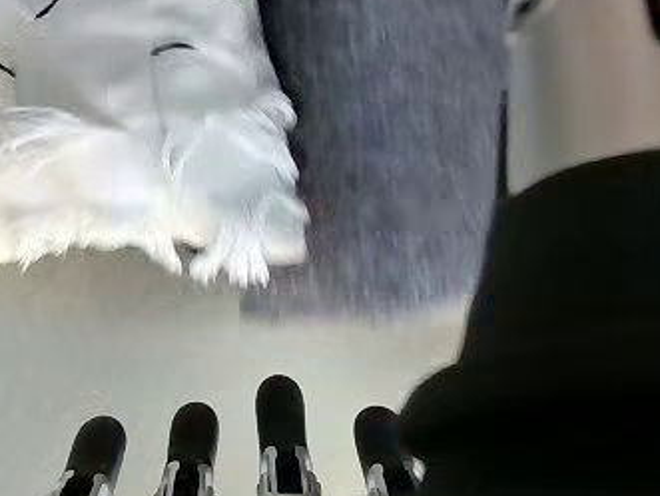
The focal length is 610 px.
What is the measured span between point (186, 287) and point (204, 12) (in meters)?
0.394

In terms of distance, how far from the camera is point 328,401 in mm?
812

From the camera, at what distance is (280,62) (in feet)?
1.174

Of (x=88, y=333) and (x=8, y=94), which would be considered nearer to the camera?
(x=8, y=94)

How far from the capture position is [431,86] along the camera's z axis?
0.370m

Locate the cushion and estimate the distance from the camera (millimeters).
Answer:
(38, 22), 289 millimeters

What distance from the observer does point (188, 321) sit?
660mm

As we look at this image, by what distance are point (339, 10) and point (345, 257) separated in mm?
138

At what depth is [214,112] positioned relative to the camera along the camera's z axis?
0.308 m

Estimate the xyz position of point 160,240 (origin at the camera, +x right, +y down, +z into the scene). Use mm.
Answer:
(-92, -4, 323)

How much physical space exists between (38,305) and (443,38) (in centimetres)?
41.4

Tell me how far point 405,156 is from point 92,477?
0.882 feet

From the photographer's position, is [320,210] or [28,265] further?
[28,265]

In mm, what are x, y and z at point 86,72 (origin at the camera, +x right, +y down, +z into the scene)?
(-121, -88, 292)

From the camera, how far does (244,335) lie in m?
0.717

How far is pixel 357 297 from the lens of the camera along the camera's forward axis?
36.5cm

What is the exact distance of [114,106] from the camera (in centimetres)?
29.3
